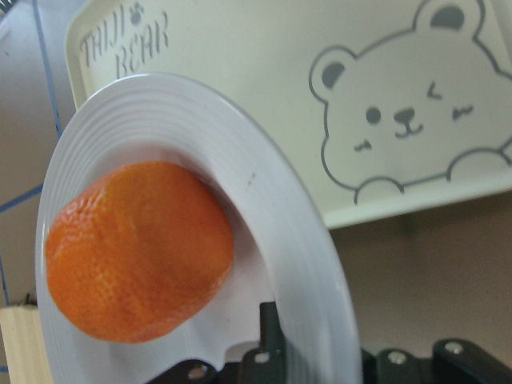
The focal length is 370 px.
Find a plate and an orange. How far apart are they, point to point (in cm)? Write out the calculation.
Plate: at (157, 116), depth ≈ 14.8 cm
Orange: at (139, 248), depth ≈ 14.4 cm
Offset in the image plane ≈ 5.3 cm
Depth offset = 14.8 - 14.4 = 0.4 cm
Total distance = √(offset in the image plane² + depth offset²) = √(5.3² + 0.4²) = 5.3 cm
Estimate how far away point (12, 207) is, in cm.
52.3
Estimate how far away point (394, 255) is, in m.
0.23
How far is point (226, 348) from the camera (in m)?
0.19
